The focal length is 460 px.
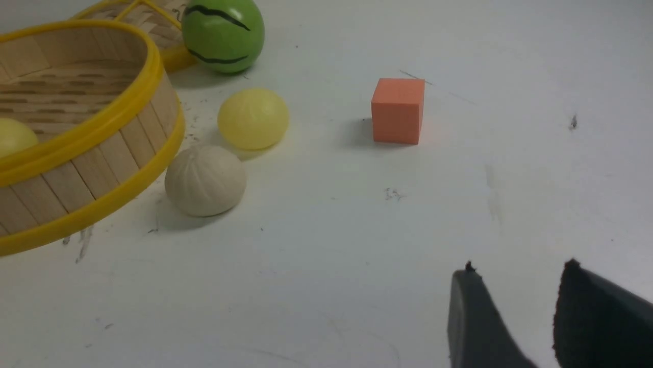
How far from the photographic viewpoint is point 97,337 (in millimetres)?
254

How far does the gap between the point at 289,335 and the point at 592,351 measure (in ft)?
0.577

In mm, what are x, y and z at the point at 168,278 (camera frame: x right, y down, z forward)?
(-101, 52, 279)

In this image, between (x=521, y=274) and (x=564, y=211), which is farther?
(x=564, y=211)

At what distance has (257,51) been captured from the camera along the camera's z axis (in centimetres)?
44.3

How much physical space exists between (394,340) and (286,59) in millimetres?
317

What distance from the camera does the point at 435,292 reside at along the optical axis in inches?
10.03

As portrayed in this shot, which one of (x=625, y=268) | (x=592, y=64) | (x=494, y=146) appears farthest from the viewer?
(x=592, y=64)

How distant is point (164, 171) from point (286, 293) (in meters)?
0.156

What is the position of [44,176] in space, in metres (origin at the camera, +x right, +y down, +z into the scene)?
(-0.179, -0.010, 0.285)

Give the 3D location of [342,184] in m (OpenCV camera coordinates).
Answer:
(0.004, -0.006, 0.324)

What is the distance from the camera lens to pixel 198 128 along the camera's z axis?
39.2 cm

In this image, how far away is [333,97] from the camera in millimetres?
404

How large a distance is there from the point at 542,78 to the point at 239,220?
0.915 ft

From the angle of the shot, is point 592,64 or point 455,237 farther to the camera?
point 592,64

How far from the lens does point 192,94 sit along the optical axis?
0.433m

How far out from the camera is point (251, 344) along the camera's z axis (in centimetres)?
24.3

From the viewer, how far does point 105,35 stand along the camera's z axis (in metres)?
0.420

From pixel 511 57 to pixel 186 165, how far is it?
0.305 m

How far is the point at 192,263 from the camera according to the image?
0.937 feet

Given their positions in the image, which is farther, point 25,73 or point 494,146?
point 25,73

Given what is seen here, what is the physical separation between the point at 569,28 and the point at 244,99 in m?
0.328

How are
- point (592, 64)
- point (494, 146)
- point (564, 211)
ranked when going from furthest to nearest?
1. point (592, 64)
2. point (494, 146)
3. point (564, 211)
